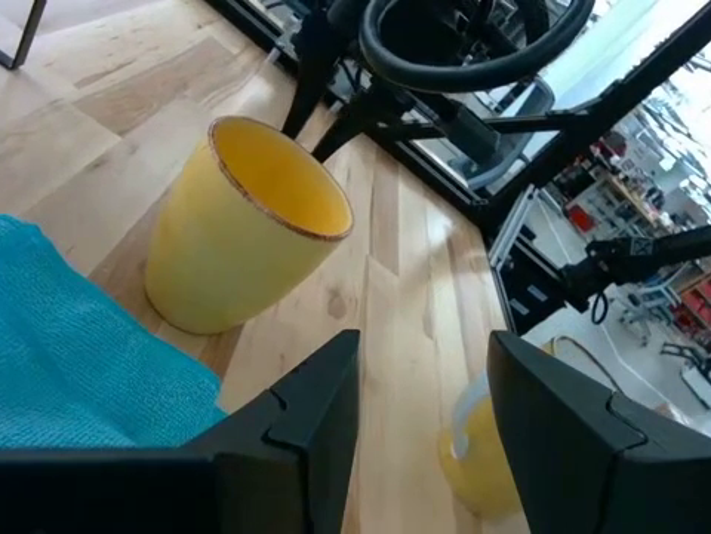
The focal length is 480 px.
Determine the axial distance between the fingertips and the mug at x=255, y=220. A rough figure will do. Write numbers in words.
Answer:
Four inches.
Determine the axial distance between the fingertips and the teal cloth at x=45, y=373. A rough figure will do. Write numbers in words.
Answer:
Three inches.
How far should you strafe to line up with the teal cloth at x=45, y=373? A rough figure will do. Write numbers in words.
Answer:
Left six inches.
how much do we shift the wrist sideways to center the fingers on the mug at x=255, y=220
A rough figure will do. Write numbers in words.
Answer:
Left three inches.
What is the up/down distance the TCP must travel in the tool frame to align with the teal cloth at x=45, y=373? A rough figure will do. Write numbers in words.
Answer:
Down two inches.
